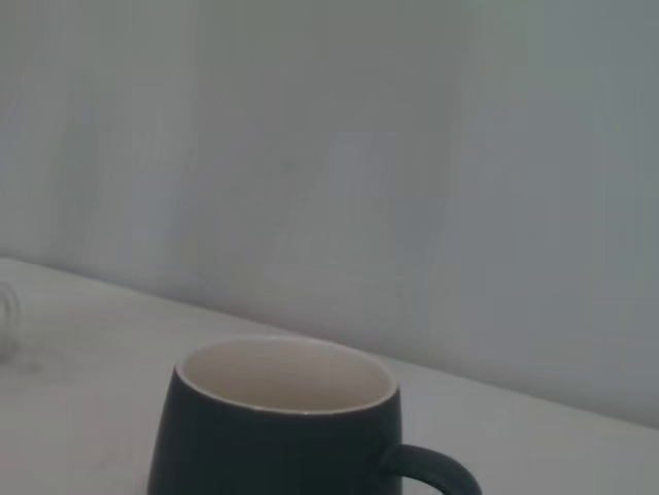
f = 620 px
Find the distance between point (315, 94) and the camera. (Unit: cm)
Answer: Roughly 54.1 cm from the viewpoint.
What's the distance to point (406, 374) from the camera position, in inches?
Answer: 20.5 in.
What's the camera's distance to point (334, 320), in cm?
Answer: Looks like 56.8 cm.
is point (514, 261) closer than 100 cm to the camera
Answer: yes
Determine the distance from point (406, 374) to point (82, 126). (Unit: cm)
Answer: Around 41.8 cm, point to point.
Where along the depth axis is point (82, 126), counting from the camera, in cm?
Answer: 65.4 cm from the camera.
